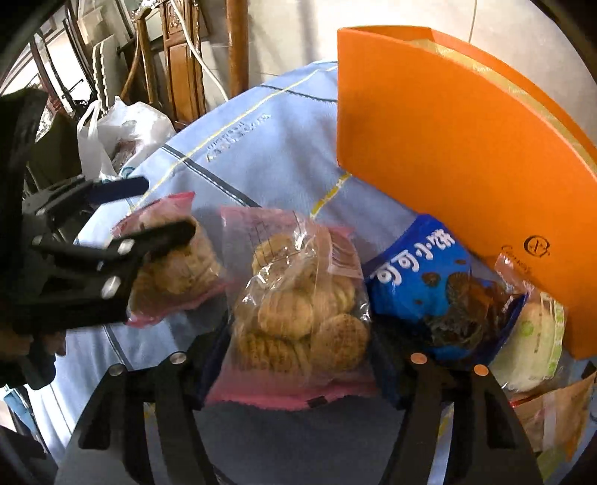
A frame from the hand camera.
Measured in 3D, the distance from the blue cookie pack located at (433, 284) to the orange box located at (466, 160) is 6.9 centimetres.
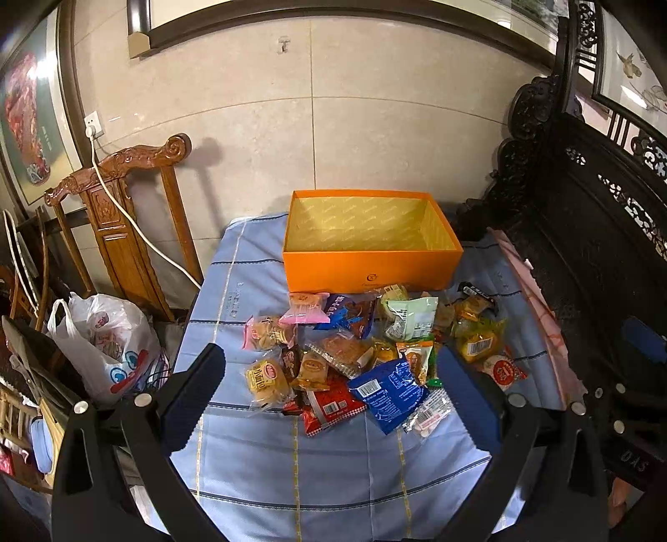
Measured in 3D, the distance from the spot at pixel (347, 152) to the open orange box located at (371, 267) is 29.6 centimetres.
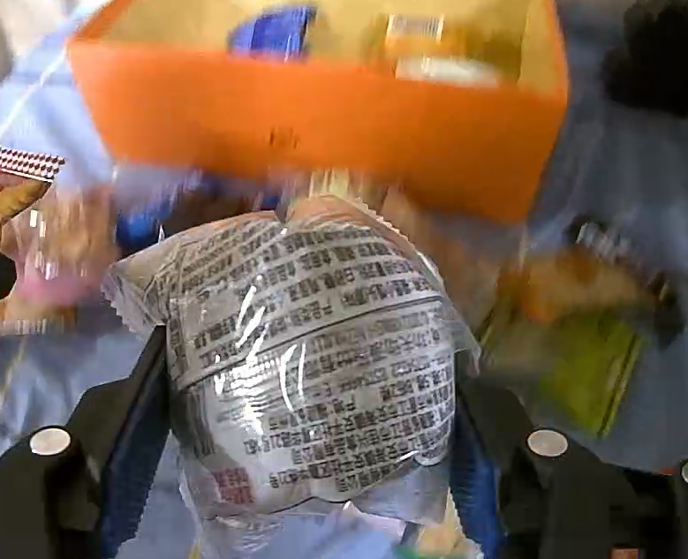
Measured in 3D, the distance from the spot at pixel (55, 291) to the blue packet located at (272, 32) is 29.1 centimetres.
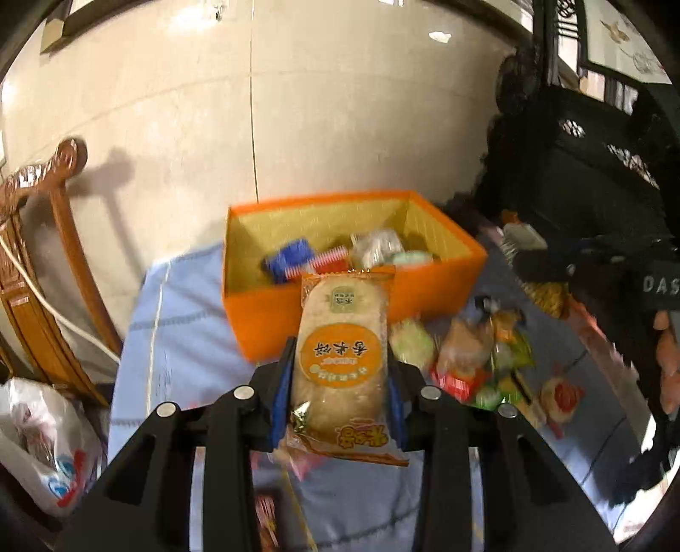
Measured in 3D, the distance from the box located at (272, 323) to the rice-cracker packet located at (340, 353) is 18.1 centimetres.
